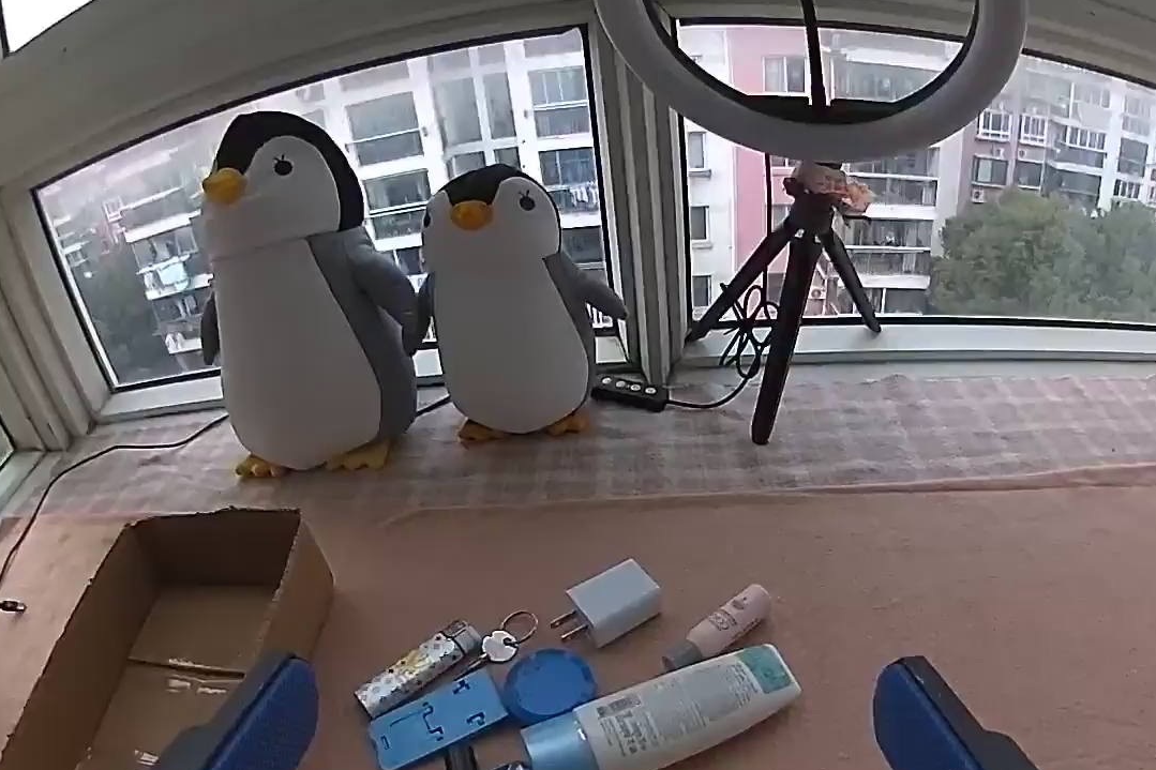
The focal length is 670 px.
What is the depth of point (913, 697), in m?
0.09
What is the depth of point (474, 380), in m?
0.51
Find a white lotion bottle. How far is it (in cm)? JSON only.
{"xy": [663, 721], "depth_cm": 30.4}
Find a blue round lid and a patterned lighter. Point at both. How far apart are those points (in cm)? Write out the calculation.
Blue round lid: at (550, 682), depth ≈ 34.4 cm
Patterned lighter: at (455, 638), depth ≈ 37.6 cm
Difference across the image ≈ 6.0 cm
Depth difference = 37.6 - 34.4 = 3.2 cm
Total distance = √(difference across the image² + depth difference²) = √(6.0² + 3.2²) = 6.8 cm
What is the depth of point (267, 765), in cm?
8.5
